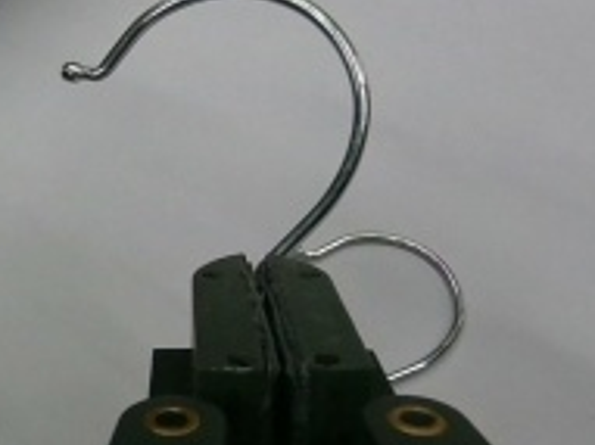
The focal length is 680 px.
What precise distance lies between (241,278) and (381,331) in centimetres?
10.2

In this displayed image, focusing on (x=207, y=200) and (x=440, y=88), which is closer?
(x=207, y=200)

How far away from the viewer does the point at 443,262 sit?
0.198 m

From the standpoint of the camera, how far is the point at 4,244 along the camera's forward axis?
216mm

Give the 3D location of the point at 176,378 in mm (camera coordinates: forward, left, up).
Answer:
(80, 15, -19)

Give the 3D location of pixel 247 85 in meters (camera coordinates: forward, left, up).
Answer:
(0.252, 0.019, 0.050)

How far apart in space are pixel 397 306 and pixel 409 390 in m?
0.025

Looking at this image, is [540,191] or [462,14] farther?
[462,14]

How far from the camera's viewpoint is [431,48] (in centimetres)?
25.6

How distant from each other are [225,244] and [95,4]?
14.8cm

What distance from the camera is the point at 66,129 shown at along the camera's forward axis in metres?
0.247

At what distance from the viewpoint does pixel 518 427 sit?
169mm

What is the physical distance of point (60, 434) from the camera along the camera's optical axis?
0.571 feet

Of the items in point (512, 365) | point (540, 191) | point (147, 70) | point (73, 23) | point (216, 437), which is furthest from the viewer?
point (73, 23)

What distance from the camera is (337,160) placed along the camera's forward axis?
0.227 meters

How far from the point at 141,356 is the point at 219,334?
117 millimetres

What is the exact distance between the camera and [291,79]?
0.828 ft
